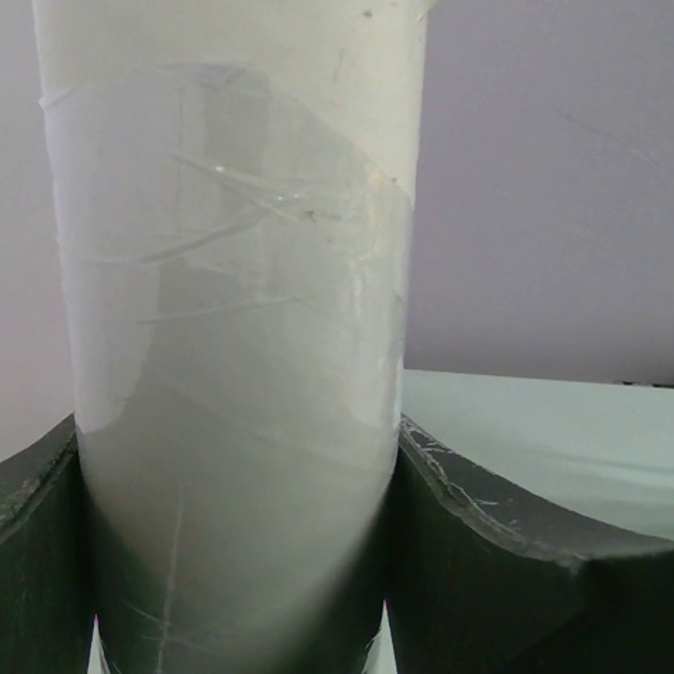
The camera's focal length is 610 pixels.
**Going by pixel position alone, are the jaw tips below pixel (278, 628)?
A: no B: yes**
A

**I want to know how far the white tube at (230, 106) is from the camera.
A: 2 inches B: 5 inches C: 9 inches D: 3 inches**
D

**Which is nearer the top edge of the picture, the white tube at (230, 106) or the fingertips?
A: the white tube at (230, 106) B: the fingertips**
A

